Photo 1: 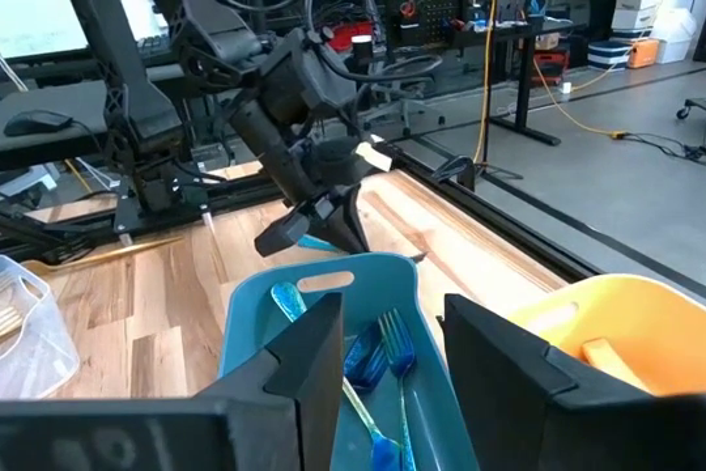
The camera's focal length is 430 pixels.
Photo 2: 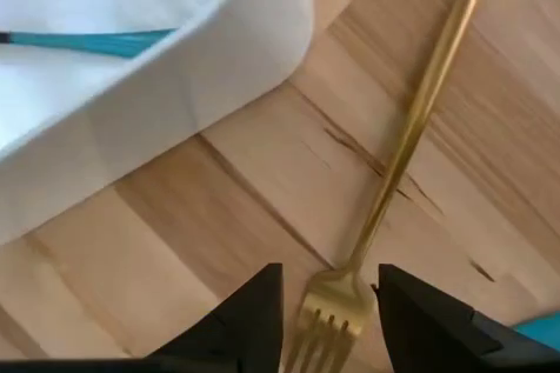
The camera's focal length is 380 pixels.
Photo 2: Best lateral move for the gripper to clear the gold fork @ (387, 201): left.
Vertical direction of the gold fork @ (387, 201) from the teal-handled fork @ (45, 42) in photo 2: down
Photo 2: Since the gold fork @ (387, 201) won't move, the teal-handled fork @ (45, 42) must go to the right in the image to meet it.
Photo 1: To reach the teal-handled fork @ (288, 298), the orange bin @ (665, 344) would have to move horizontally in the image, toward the left.
